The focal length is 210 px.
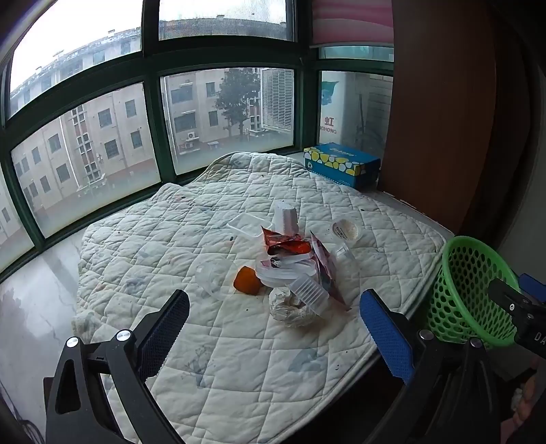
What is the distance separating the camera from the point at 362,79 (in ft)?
2.89

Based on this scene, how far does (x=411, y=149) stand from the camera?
455 mm

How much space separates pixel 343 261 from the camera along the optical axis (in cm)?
37.8

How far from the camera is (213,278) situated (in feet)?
1.18

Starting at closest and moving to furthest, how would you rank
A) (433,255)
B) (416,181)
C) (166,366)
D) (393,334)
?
(393,334), (166,366), (433,255), (416,181)

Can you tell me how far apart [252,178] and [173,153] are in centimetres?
30.6

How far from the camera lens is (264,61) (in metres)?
0.59

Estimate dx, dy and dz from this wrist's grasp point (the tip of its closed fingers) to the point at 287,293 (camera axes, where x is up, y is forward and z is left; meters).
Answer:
(-0.047, 0.142, -0.020)

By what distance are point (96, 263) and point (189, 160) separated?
49.6cm

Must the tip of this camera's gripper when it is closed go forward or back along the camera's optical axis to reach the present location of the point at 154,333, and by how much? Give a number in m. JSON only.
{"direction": "back", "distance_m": 0.061}

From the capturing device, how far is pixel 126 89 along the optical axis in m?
0.42

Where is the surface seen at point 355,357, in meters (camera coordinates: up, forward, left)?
(-0.169, 0.232, -0.112)

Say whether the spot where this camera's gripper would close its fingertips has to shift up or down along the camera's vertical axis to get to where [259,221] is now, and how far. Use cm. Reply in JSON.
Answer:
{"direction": "up", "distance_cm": 6.1}

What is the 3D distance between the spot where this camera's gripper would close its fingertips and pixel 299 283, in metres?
0.12

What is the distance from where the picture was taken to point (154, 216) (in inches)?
20.70

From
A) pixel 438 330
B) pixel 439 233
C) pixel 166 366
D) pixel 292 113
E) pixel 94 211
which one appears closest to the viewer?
pixel 166 366

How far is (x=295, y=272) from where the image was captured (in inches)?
12.07

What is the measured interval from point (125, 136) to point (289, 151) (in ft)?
2.29

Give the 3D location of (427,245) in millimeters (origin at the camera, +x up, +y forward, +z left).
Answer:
(-29, 386, -355)

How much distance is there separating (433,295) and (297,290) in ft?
0.98

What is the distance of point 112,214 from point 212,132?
47.4 centimetres

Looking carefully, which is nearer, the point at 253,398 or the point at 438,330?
the point at 253,398

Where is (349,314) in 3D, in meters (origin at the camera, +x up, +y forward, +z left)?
(-0.124, 0.287, -0.116)

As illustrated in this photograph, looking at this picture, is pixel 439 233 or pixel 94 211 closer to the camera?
pixel 439 233

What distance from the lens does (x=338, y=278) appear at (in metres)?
0.35

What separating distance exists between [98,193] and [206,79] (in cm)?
55.6

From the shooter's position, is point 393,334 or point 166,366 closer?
point 393,334
